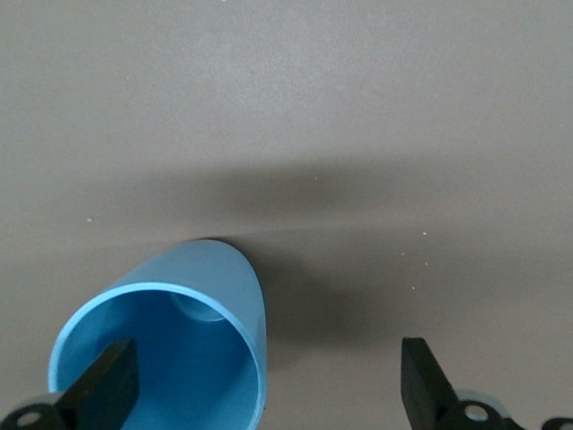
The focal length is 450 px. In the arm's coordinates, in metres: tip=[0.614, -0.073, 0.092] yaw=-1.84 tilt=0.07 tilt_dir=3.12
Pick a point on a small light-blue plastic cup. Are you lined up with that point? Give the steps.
Small light-blue plastic cup: pixel (219, 372)
Where the gripper would land: (271, 340)
Gap right in the picture ≈ -0.030 m
Gap up in the picture ≈ -0.045 m
Picture right, in the arm's axes = (cos(yaw), sin(yaw)) = (cos(-1.84), sin(-1.84)) = (-0.266, -0.964)
Picture up, in the arm's axes = (-sin(yaw), cos(yaw)) = (0.964, -0.266)
Move = gap right × picture right + gap up × picture up = -0.030 × (-0.266, -0.964) + (-0.045) × (0.964, -0.266) = (-0.035, 0.041) m
Goal = tip + move = (0.614, -0.073) + (-0.035, 0.041) = (0.579, -0.032) m
Distance to move = √((-0.035)² + 0.041²) = 0.054 m
Lined up (within 0.02 m)? 0.054 ≥ 0.02, so no
